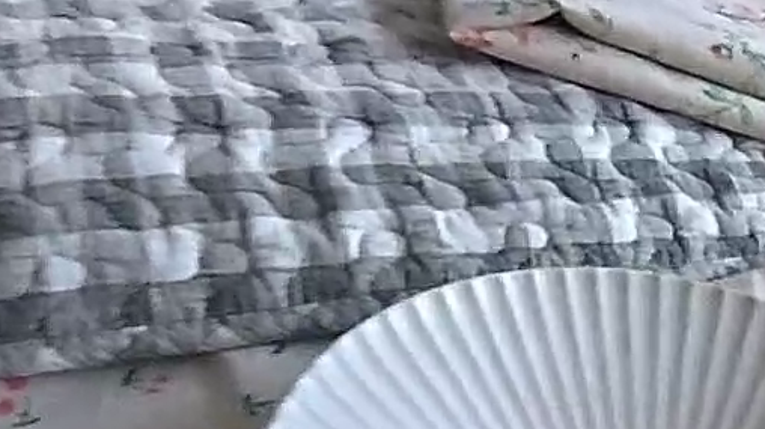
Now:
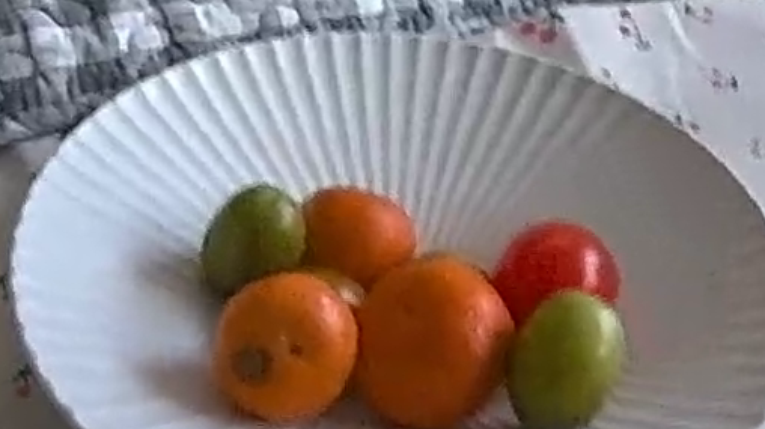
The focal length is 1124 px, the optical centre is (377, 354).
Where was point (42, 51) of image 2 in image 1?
[261, 246]
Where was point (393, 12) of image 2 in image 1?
[647, 242]
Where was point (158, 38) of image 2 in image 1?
[394, 246]
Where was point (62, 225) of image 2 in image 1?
out of view
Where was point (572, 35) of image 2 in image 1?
out of view
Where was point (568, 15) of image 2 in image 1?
out of view
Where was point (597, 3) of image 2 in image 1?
out of view
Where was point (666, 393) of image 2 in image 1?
out of view
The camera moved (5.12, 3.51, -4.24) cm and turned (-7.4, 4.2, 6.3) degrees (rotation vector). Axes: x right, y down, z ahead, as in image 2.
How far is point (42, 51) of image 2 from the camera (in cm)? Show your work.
In image 1: (261, 246)
Lens distortion: too large to triangulate
Depth by eye ≈ 36.6 cm
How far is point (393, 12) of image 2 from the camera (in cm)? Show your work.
In image 1: (647, 242)
Lens distortion: too large to triangulate
Depth by eye ≈ 41.0 cm
